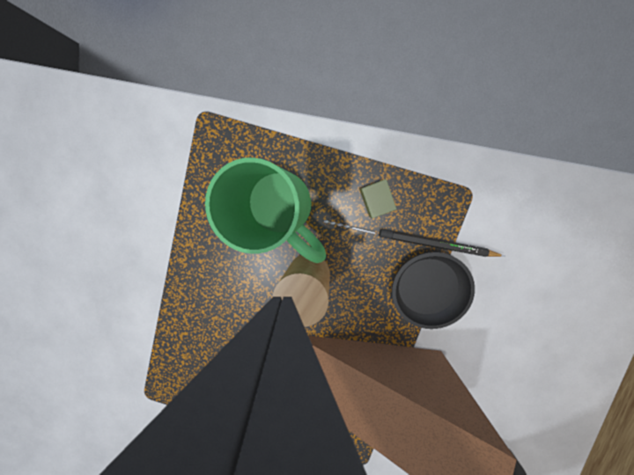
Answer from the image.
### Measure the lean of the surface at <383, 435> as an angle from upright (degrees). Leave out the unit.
55

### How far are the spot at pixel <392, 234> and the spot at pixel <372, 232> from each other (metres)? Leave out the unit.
0.020

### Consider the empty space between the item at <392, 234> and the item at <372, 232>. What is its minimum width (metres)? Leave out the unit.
0.004

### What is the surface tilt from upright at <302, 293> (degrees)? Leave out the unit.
90

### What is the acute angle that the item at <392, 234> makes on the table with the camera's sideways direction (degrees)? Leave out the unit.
10

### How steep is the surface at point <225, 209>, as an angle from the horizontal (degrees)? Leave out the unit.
90

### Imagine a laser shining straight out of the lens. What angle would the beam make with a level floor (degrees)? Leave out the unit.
80

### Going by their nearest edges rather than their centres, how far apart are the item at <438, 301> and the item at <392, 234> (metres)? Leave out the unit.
0.006

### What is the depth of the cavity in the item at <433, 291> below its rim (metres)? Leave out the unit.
0.014

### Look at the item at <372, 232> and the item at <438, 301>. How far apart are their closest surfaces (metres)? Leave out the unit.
0.043

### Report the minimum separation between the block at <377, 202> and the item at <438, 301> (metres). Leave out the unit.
0.054

